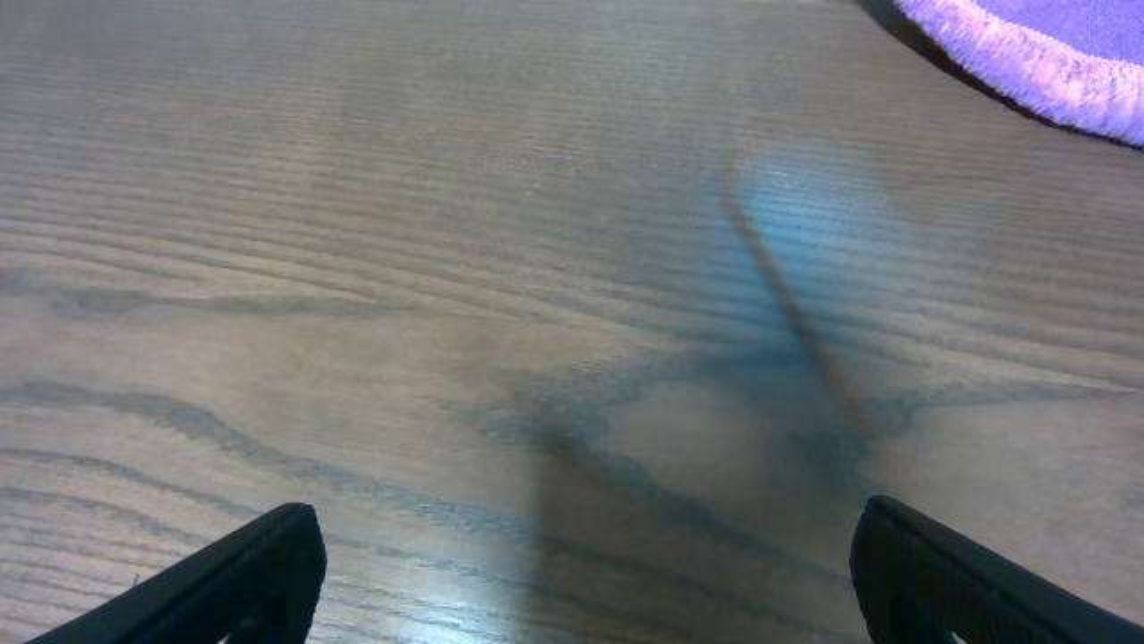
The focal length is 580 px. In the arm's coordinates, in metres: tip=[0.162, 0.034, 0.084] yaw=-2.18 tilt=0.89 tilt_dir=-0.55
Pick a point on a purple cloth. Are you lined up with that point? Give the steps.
Purple cloth: pixel (1055, 50)
Spot straight below the gripper: (593, 557)
Offset right in the picture: about 0.195 m
Offset up in the picture: about 0.196 m
Picture right, in the arm's axes = (cos(yaw), sin(yaw)) = (cos(-2.18), sin(-2.18)) = (-0.572, -0.820)
Picture up, in the arm's axes = (-sin(yaw), cos(yaw)) = (0.820, -0.572)
Move = offset right * picture right + offset up * picture up = 0.195 * (-0.572, -0.820) + 0.196 * (0.820, -0.572) = (0.049, -0.272) m
New position = tip + move = (0.162, 0.034) + (0.049, -0.272) = (0.211, -0.238) m
Distance to move = sqrt(0.049^2 + (-0.272)^2) = 0.276 m
Lined up (within 0.02 m)? 0.276 >= 0.02, so no
